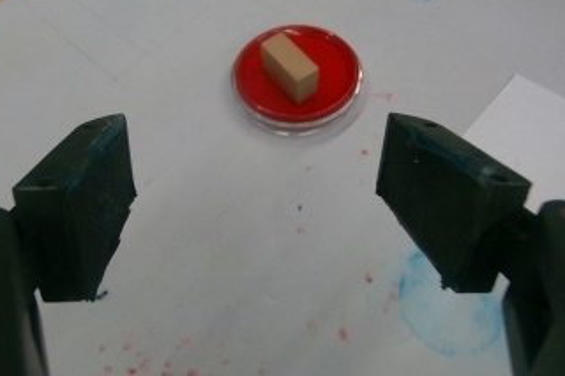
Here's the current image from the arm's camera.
* **true length of the small tan block at x=290, y=62:** 41 millimeters
* **width of the small tan block at x=290, y=62:** 22 millimeters
* **depth of the white paper sheet at x=544, y=135:** 213 millimeters
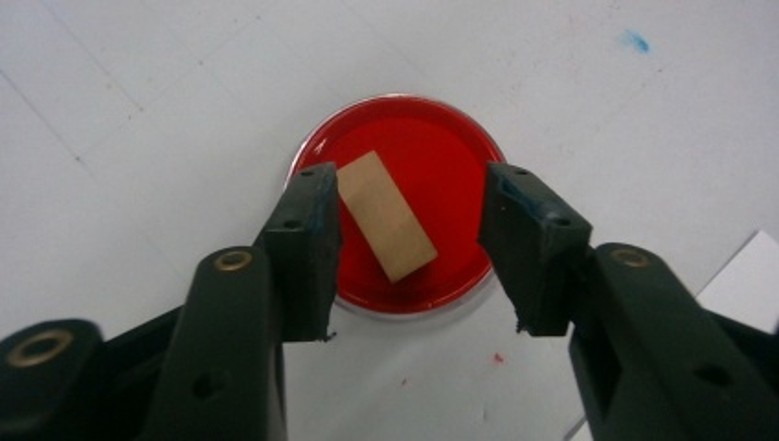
* **depth of the small tan block at x=386, y=215:** 110 millimeters
